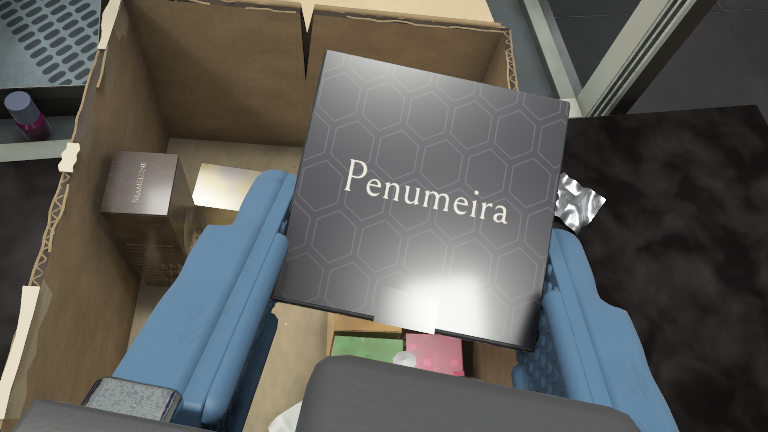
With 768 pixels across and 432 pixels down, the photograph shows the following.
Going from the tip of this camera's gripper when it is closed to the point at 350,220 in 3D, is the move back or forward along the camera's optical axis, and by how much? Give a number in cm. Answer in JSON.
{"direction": "back", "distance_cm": 2.3}

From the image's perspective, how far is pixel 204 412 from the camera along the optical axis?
86mm

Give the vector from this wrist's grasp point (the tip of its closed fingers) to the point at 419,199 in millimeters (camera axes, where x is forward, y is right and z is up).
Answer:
(-21, 1, 11)

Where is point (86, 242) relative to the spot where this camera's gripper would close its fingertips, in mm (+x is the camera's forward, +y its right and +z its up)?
(229, -199, -10)

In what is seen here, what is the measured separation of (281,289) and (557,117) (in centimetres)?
7.6

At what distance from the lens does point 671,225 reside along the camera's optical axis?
0.62m

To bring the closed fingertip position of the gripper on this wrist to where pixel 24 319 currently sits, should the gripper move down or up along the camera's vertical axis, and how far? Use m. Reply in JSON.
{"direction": "down", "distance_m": 0.047}

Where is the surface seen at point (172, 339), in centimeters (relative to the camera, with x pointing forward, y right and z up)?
(9.4, -3.3, -1.9)

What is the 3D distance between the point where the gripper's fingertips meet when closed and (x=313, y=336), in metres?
0.37

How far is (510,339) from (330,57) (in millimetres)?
77

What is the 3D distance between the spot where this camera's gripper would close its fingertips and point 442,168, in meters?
0.03

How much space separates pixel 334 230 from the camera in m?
0.14

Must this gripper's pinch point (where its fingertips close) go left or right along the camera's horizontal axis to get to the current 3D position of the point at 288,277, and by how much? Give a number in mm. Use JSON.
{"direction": "left", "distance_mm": 28}

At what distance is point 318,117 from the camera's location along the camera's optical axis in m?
0.14

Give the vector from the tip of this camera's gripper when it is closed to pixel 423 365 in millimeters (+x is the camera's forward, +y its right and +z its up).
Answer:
(305, 24, -108)

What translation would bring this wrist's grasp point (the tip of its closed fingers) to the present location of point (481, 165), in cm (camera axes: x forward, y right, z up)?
(-1.9, 1.6, 1.9)

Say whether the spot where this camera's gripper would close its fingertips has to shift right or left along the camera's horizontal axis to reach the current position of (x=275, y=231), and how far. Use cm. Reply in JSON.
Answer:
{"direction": "left", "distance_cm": 3.0}

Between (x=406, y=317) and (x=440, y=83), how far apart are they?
55 mm

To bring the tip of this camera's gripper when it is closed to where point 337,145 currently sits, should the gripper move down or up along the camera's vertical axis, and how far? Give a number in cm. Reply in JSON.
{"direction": "up", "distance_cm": 2.4}

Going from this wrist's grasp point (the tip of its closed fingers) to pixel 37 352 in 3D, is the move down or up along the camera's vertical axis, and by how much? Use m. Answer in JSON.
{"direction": "down", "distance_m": 0.067}
